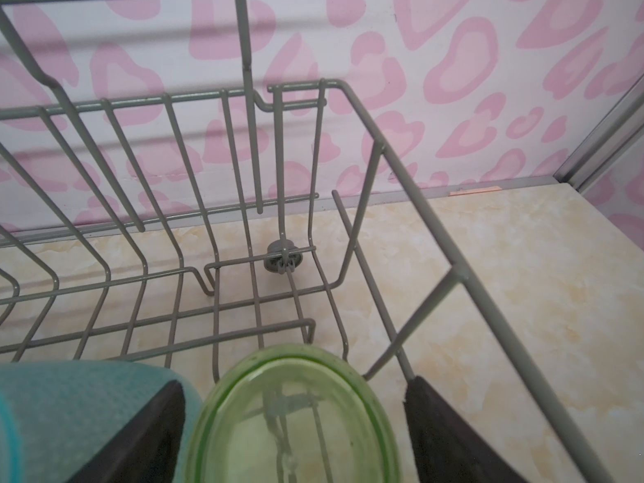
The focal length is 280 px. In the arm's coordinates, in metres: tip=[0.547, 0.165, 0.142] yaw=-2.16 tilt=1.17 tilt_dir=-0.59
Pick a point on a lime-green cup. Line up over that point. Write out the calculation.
Lime-green cup: at (292, 426)
Going straight down, the gripper lands at: (289, 396)
Gap right in the image: about 0.001 m
Gap up in the image: about -0.009 m
Image right, in the arm's axes = (cos(yaw), sin(yaw)) = (cos(-2.16), sin(-2.16)) = (-0.556, -0.831)
Image up, in the arm's axes = (-sin(yaw), cos(yaw)) = (0.831, -0.556)
Move = gap right * image right + gap up * image up = 0.001 * (-0.556, -0.831) + (-0.009) * (0.831, -0.556) = (-0.008, 0.004) m
Goal = tip + move = (0.547, 0.165) + (-0.008, 0.004) = (0.539, 0.169) m
Distance to move = sqrt((-0.008)^2 + 0.004^2) = 0.009 m
Already lined up (within 0.02 m)? 0.009 < 0.02, so yes
